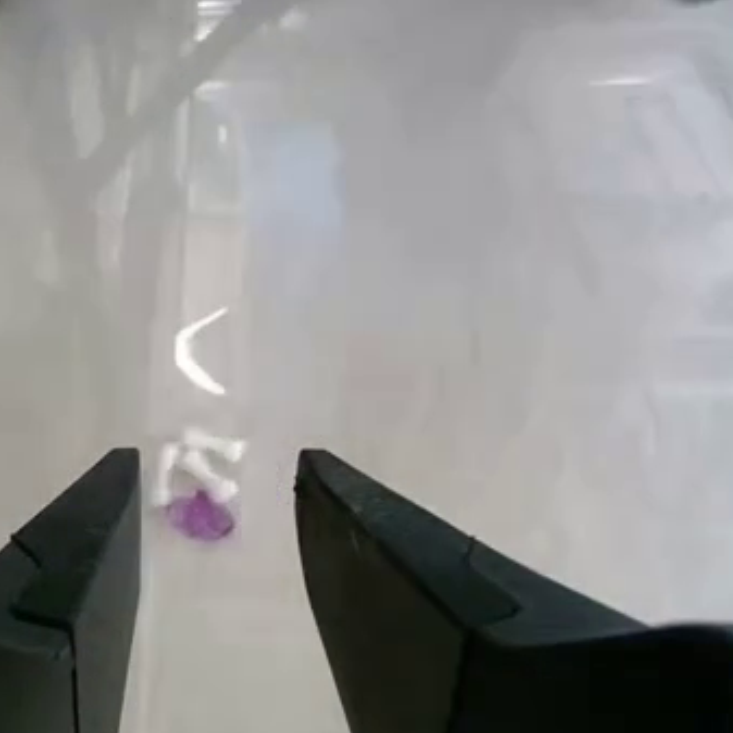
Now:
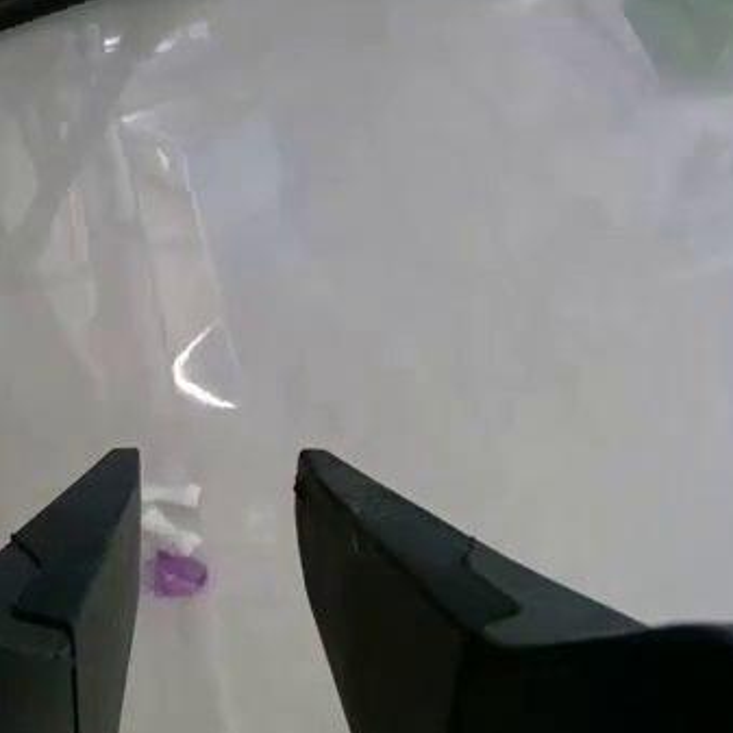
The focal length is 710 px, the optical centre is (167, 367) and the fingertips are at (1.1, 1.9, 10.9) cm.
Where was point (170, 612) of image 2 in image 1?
[196, 559]
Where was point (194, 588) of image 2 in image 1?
[220, 536]
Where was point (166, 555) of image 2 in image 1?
[204, 496]
